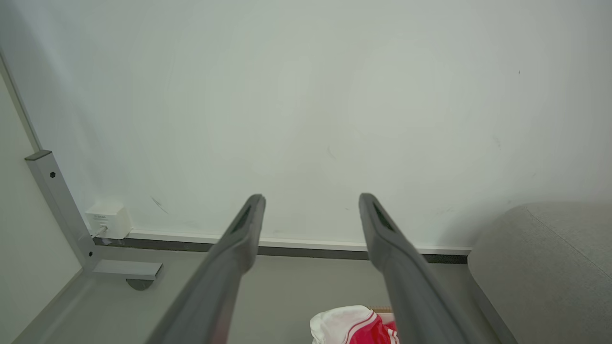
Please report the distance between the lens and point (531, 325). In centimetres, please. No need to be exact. 45 centimetres
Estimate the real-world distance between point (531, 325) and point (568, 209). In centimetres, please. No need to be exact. 26 centimetres
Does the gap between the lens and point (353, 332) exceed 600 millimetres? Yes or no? no
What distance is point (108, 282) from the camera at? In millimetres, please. 632 millimetres
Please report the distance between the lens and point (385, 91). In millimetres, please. 535 millimetres
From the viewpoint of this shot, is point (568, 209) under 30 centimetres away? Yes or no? no
